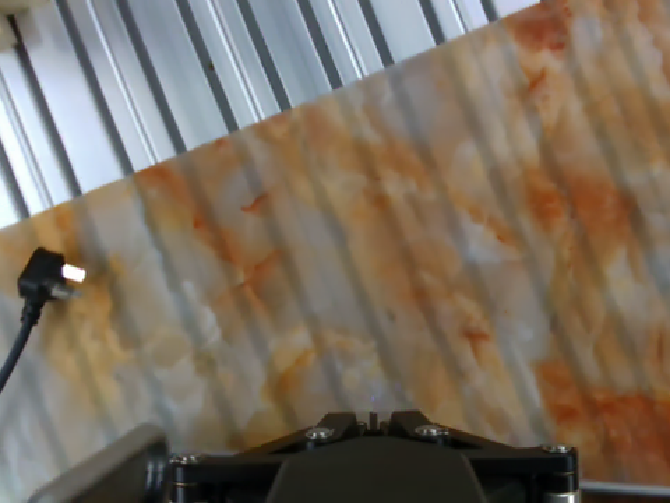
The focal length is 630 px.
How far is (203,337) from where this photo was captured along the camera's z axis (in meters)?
0.458

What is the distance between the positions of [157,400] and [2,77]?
25.8cm

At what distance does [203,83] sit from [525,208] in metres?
0.249

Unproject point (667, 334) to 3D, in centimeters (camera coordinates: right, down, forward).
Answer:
(23.6, 5.9, 43.4)

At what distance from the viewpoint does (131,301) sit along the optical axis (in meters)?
0.462

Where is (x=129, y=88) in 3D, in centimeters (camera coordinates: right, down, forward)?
(-14.7, -11.7, 46.8)

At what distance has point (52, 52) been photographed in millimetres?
472

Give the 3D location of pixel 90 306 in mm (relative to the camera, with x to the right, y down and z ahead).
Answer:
(-174, 40, 464)

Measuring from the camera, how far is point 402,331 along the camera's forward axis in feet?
1.470

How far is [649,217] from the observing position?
0.437 m

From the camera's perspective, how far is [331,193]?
1.490ft

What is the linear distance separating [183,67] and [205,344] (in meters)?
0.199

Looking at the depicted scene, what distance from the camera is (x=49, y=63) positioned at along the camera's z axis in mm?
472

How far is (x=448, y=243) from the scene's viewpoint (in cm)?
44.8

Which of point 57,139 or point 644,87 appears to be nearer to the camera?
point 644,87

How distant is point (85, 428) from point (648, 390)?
40.1 cm

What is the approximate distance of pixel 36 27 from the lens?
474 millimetres

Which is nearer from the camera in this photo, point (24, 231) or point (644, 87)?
point (644, 87)

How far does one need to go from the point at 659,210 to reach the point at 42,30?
0.461 metres

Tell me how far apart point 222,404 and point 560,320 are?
248mm
